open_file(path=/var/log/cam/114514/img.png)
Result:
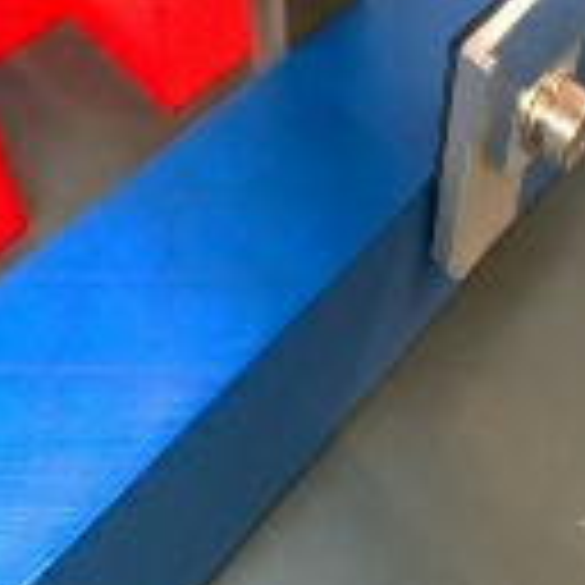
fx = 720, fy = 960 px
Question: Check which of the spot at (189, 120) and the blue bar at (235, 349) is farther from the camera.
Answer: The spot at (189, 120).

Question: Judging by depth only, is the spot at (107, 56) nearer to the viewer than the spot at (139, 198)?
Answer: No.

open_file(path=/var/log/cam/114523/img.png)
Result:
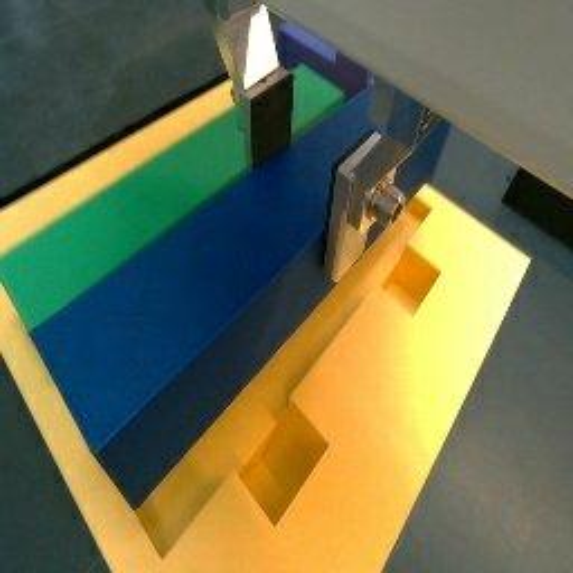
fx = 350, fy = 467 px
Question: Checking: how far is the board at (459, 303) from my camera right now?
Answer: 186 millimeters.

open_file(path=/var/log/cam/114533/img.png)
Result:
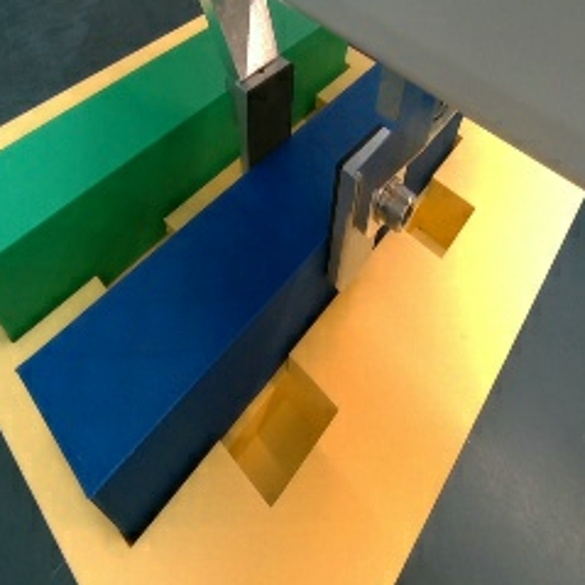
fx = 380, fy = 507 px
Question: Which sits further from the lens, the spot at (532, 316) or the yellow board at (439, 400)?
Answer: The spot at (532, 316).

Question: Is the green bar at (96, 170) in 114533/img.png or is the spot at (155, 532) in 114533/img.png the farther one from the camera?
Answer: The green bar at (96, 170) in 114533/img.png.

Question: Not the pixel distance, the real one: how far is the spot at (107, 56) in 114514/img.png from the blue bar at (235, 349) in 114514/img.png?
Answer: 115 millimeters.

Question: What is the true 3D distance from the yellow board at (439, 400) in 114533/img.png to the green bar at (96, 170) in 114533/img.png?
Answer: 136 millimeters.

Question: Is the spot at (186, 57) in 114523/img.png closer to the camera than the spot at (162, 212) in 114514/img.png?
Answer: No.

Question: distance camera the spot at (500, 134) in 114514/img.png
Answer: 128 millimeters.

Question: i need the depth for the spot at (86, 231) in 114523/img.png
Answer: 155 millimeters.

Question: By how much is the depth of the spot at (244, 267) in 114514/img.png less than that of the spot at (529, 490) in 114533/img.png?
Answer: 40 millimeters.

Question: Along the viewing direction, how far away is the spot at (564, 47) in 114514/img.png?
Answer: 127 millimeters.

